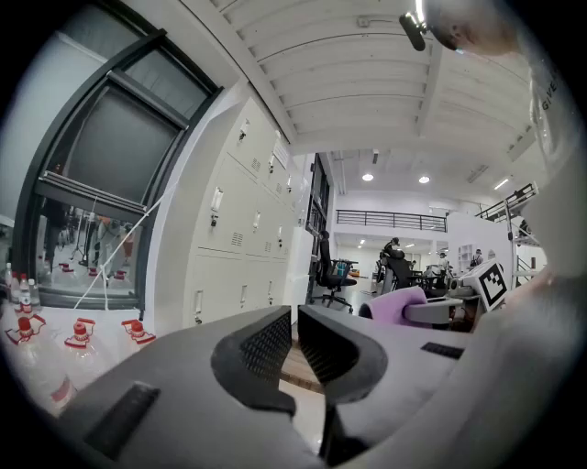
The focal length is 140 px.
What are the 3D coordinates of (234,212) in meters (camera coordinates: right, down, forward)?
(-0.303, -0.106, 0.665)

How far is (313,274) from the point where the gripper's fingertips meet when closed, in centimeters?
250.4

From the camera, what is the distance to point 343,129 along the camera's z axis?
1746 mm

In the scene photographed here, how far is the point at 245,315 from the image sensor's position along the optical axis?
0.297 feet

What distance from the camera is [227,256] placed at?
0.647 metres

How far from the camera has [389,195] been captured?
238.26 inches

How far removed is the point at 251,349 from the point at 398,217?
7734mm

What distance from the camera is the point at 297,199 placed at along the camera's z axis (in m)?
1.380

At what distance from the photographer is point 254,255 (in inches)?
32.89

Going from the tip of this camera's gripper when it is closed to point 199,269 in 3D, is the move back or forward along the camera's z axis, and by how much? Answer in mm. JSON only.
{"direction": "forward", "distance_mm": 394}

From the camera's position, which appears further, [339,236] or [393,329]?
[339,236]

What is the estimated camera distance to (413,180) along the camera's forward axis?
4835mm

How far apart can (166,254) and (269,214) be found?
65.0 cm

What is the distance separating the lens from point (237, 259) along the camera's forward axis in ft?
2.306

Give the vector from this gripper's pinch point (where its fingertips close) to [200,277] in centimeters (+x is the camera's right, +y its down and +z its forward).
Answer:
(-40.5, 13.1, 39.7)

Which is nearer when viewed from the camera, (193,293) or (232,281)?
(193,293)

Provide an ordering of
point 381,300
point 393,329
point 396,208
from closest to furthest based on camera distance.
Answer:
point 393,329 < point 381,300 < point 396,208

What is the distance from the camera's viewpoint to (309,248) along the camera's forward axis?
1.685 metres

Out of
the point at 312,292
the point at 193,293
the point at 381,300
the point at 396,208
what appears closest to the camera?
the point at 381,300

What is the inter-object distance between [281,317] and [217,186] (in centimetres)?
63.4

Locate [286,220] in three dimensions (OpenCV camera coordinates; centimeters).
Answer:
(-6.6, -11.9, 120.4)

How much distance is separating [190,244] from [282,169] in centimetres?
87.0

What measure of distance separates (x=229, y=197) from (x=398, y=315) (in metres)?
0.736

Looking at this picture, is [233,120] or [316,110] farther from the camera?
[316,110]

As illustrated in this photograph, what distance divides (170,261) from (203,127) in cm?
86.3

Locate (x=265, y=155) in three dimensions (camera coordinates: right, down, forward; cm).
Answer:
(-19.2, -52.7, 84.3)

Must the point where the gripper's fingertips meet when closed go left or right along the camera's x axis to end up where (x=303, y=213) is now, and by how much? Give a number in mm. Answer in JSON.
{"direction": "right", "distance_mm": 92}
